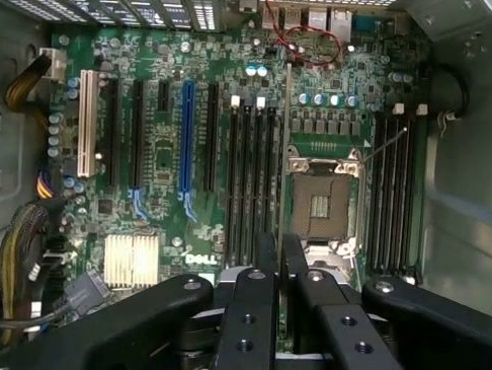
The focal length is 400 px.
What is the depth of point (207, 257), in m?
0.341
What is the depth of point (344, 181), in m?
0.344
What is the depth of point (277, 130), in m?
0.338
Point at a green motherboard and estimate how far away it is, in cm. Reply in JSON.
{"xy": [226, 141], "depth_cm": 33.8}
